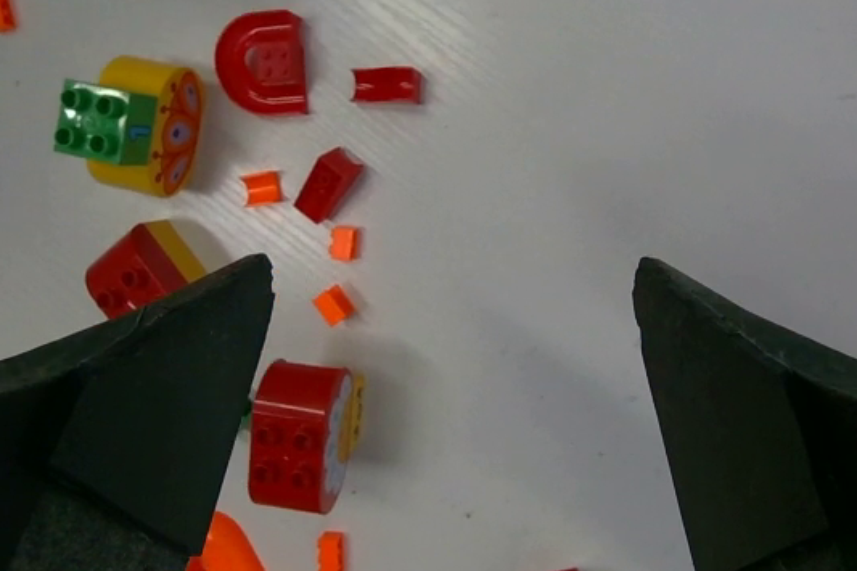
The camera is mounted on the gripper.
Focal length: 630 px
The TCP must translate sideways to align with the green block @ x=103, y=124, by 0.149 meters left.
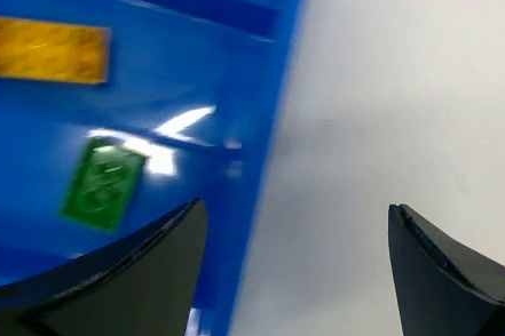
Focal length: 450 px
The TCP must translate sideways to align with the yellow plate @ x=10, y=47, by 0.160 meters left.
